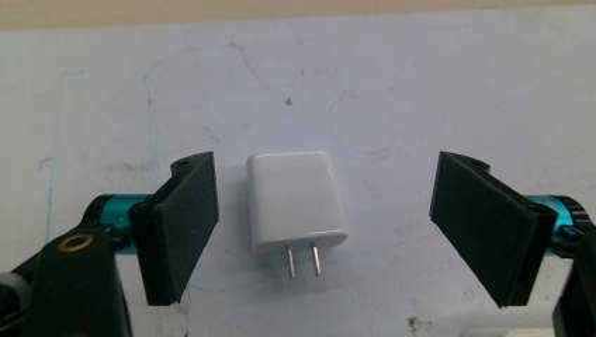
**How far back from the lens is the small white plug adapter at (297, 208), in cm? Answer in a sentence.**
Along the camera's viewing axis, the small white plug adapter at (297, 208) is 14.9 cm out.

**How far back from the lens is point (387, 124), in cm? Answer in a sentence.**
Along the camera's viewing axis, point (387, 124) is 22.0 cm out.

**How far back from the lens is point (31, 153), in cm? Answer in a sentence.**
Along the camera's viewing axis, point (31, 153) is 17.2 cm out.

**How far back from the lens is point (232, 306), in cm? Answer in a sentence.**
Along the camera's viewing axis, point (232, 306) is 14.8 cm out.

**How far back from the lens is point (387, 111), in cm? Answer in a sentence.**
Along the camera's viewing axis, point (387, 111) is 22.6 cm out.

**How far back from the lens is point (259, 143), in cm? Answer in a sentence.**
Along the camera's viewing axis, point (259, 143) is 19.6 cm out.

